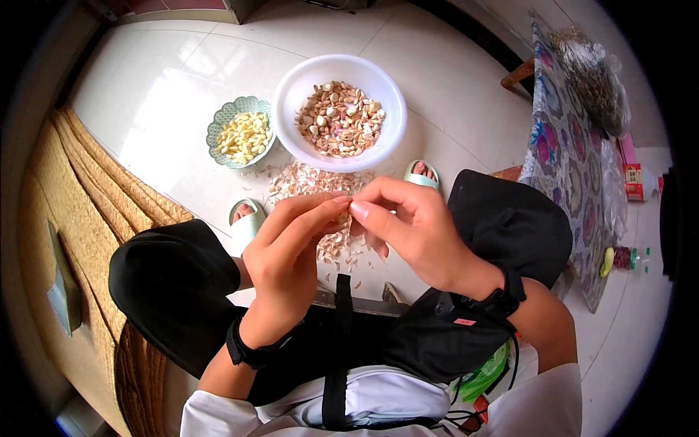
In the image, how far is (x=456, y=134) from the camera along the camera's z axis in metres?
0.610

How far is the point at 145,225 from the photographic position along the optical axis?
0.470 metres

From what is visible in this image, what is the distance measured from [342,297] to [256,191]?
37.0cm

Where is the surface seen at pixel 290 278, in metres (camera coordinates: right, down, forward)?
(-0.032, 0.037, 0.147)

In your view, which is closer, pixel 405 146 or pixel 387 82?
pixel 387 82

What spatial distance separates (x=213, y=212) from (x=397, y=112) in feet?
1.918

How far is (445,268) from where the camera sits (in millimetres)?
140

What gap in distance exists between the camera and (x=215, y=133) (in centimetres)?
53.5

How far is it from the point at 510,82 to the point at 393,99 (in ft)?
1.975

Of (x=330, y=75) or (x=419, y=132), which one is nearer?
(x=330, y=75)

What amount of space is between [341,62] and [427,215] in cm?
55.5

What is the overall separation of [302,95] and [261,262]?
1.863 feet

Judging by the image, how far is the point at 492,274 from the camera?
146 millimetres

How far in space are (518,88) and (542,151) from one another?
0.740m

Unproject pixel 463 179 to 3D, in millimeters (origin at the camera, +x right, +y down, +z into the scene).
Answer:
(239, -85, 369)

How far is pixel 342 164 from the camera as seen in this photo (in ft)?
1.788

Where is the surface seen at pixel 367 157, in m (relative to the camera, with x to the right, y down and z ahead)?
(0.076, -0.171, 0.549)

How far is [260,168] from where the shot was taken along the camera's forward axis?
1.921 ft

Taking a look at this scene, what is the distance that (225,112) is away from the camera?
0.527m

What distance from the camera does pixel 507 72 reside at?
0.588m
